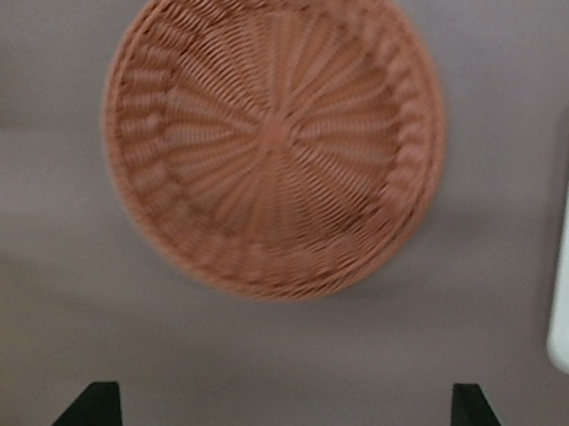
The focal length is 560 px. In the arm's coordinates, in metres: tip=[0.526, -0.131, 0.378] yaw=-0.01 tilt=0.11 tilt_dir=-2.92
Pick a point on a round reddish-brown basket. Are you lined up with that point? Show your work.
Round reddish-brown basket: pixel (275, 112)
Going straight down, the gripper lands at: (358, 192)
Gap right in the picture ≈ -0.075 m
Gap up in the picture ≈ 0.073 m
Picture right, in the arm's axes = (cos(yaw), sin(yaw)) = (cos(-0.01), sin(-0.01)) = (1.000, -0.010)
Picture up, in the arm's axes = (-sin(yaw), cos(yaw)) = (0.010, 1.000)
Move = gap right × picture right + gap up × picture up = -0.075 × (1.000, -0.010) + 0.073 × (0.010, 1.000) = (-0.074, 0.074) m
New position = tip + move = (0.526, -0.131) + (-0.074, 0.074) = (0.452, -0.057) m
Distance to move = √((-0.074)² + 0.074²) = 0.105 m
Lined up (within 0.02 m)? 0.105 ≥ 0.02, so no
